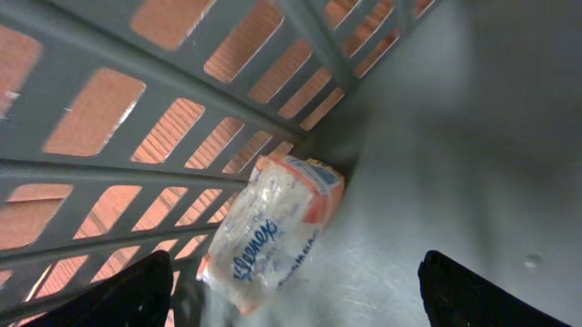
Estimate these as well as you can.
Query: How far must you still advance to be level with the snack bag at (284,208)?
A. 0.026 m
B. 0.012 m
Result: B. 0.012 m
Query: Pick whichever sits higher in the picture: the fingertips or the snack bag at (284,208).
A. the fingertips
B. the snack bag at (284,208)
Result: B. the snack bag at (284,208)
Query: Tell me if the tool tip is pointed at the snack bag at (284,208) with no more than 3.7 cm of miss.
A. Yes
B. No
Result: A. Yes
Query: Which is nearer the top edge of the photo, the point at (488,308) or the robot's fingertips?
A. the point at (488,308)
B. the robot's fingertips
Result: B. the robot's fingertips
